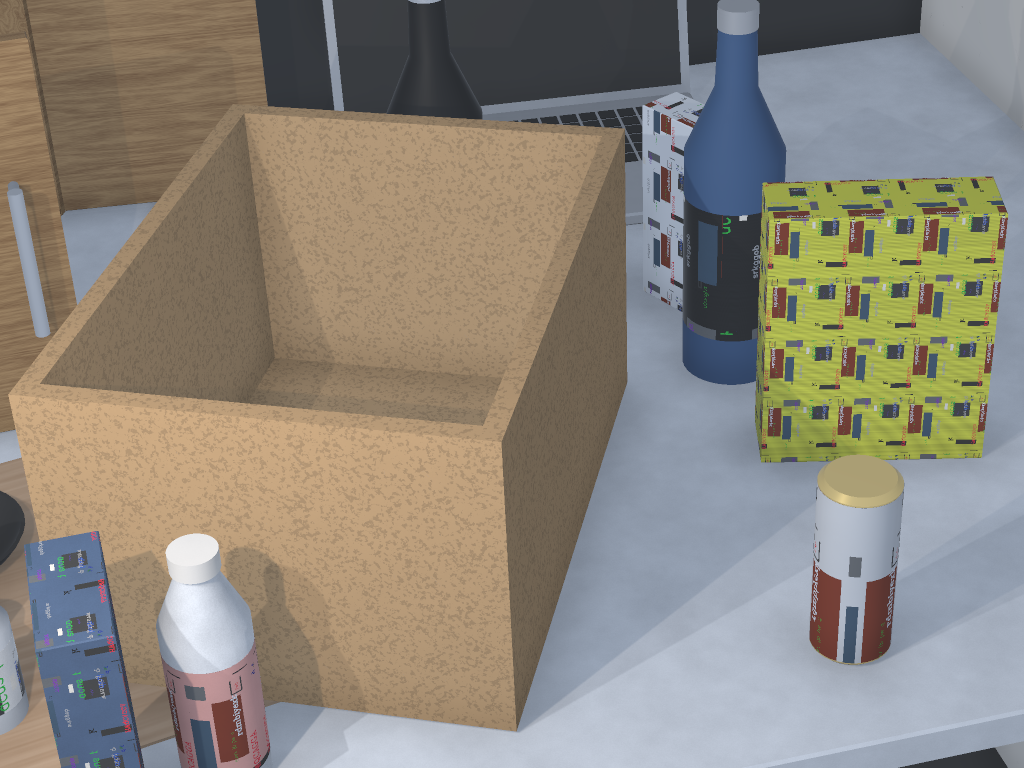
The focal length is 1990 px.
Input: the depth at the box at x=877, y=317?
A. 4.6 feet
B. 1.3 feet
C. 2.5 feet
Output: A
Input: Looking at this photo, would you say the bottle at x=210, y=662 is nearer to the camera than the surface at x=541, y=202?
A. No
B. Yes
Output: B
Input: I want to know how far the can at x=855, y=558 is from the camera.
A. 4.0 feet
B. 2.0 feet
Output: A
